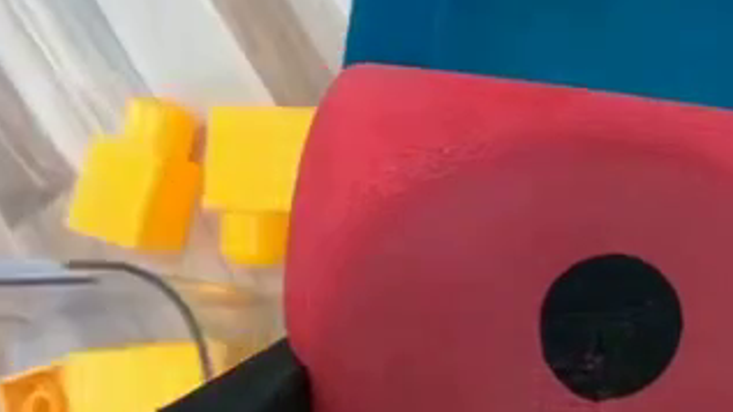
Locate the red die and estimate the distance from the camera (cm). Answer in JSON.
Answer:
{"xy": [588, 392], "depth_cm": 8.6}

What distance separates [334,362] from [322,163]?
0.076ft

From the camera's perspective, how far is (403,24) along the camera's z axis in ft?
0.891

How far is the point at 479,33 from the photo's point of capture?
0.297m

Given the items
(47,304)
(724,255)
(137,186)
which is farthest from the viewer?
(47,304)

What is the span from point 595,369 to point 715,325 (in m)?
0.015

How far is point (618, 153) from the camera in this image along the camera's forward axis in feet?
0.268

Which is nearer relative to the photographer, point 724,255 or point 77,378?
point 724,255

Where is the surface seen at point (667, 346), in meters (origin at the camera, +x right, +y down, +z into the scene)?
(0.035, 0.016, 0.083)

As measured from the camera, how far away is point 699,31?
267 millimetres

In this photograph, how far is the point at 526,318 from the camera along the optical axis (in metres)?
0.085

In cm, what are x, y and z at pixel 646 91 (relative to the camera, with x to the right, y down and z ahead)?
(10.5, -4.4, 27.2)

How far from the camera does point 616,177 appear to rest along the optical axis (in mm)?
82

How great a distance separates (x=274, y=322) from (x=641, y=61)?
0.179 meters

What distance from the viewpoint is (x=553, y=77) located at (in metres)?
0.285

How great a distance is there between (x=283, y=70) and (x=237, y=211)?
70 mm

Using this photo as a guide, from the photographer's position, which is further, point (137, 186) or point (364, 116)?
point (137, 186)

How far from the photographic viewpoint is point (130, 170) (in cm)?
30.8
